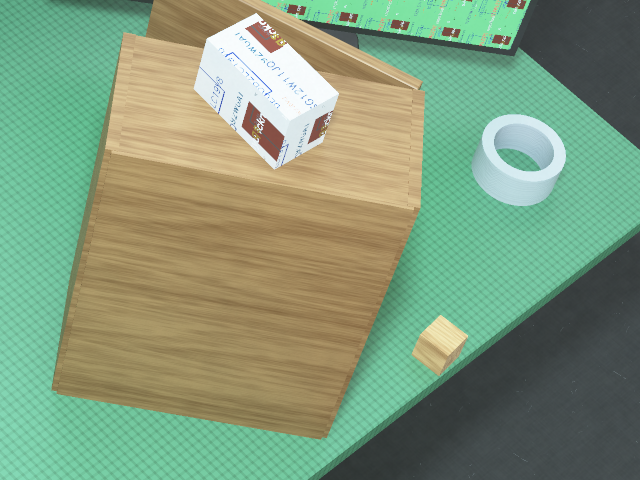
measured depth of the box at pixel (x=265, y=90) (m) = 2.1
lens-to-block at pixel (x=439, y=345) distance (m) = 2.5
viewer distance to the surface at (x=527, y=135) (m) = 2.7
larger camera distance the surface at (x=402, y=132) or the surface at (x=363, y=451) = surface at (x=363, y=451)
distance between the surface at (x=216, y=381) and the block at pixel (x=439, y=345) (m) = 0.3
